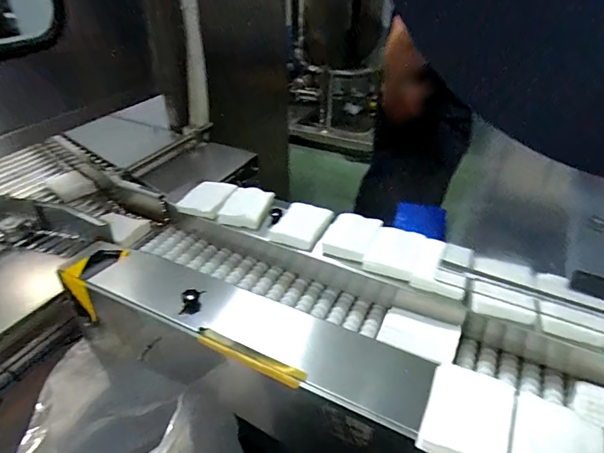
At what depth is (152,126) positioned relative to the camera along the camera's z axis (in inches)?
45.34

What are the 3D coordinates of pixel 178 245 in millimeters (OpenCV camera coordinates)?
(-231, 35, 761)

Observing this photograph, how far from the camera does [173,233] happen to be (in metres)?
0.776

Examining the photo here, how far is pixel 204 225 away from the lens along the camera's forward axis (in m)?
0.759

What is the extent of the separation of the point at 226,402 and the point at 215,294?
0.231 meters

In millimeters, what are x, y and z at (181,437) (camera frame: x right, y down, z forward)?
(-172, 301, 581)

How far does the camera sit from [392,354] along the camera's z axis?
52.9 cm

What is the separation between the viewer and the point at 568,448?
0.381m

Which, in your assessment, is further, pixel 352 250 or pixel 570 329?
pixel 352 250

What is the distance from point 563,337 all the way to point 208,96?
983 mm

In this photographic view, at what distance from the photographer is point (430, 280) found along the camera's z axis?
58.1 cm

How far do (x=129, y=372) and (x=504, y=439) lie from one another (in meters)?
0.763

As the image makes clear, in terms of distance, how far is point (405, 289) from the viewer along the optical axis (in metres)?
0.594

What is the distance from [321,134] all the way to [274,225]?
2.219 meters

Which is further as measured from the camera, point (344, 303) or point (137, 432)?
point (137, 432)

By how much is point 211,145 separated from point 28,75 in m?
0.440

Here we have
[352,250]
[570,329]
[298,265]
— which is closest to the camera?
[570,329]

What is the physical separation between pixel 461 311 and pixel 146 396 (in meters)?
0.697

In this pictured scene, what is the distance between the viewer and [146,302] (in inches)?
21.41

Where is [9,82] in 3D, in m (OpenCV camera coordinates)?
(-0.572, -0.281, 0.797)

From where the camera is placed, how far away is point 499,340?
594 millimetres

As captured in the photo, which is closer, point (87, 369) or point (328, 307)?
point (328, 307)

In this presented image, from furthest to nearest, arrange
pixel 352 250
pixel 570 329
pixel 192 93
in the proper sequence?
1. pixel 192 93
2. pixel 352 250
3. pixel 570 329
